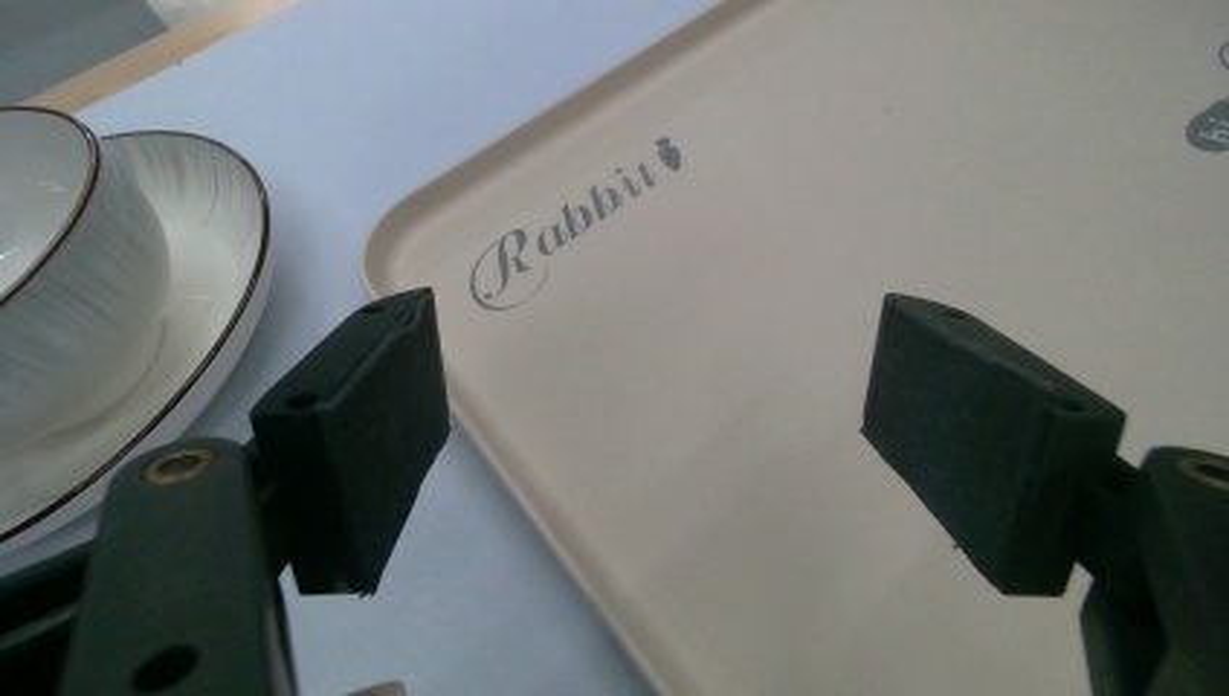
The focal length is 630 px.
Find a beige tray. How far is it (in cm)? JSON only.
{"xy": [937, 152], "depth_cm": 22.5}
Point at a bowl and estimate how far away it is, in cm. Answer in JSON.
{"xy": [82, 242], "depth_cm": 16.7}
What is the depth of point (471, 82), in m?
0.298
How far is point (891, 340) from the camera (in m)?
0.101
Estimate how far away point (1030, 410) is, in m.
0.075
